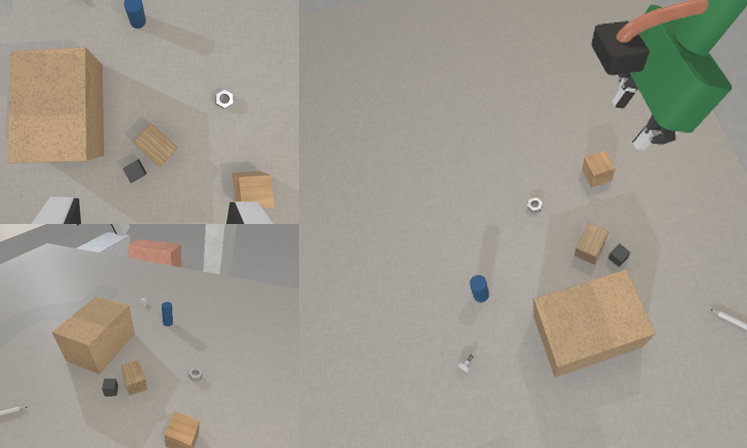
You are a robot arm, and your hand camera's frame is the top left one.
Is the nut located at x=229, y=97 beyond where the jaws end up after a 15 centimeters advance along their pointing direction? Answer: yep
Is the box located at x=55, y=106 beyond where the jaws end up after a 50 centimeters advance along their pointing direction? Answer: nope
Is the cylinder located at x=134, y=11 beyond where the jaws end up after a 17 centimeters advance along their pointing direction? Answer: yep
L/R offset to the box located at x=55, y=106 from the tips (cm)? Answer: Approximately 13.1 centimeters left.
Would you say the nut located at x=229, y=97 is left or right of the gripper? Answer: Easy: right.
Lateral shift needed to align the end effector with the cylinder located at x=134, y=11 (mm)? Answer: Approximately 25 millimeters left.
